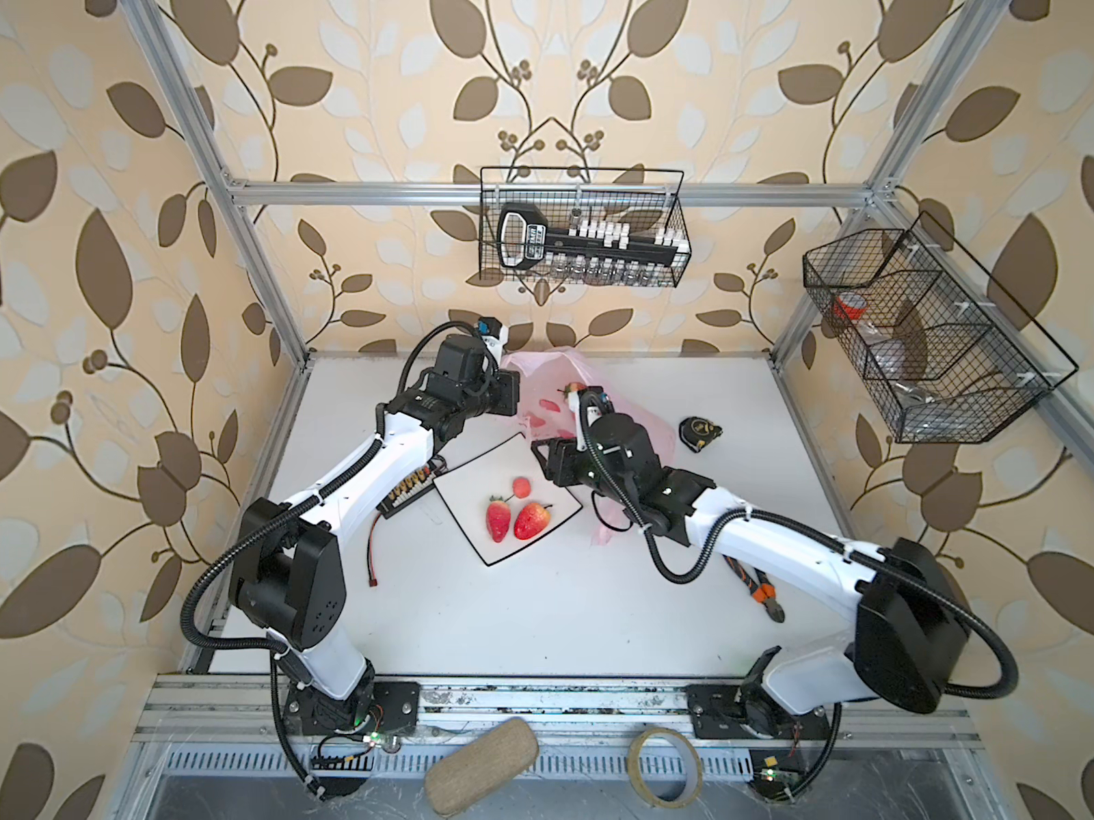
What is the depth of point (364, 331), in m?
1.219
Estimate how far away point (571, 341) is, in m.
1.248
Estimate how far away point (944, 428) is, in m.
0.667
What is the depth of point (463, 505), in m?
0.949
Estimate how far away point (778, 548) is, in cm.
50.8
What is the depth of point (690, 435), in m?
1.052
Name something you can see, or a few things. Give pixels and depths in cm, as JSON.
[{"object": "black tape measure", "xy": [696, 432], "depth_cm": 104.5}, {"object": "black connector board with wires", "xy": [420, 483], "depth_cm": 99.7}, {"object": "black socket set tool", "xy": [525, 236], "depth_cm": 85.6}]
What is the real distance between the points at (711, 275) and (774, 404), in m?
0.326
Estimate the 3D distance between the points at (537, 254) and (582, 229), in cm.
9.1
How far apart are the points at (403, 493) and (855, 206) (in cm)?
102.1
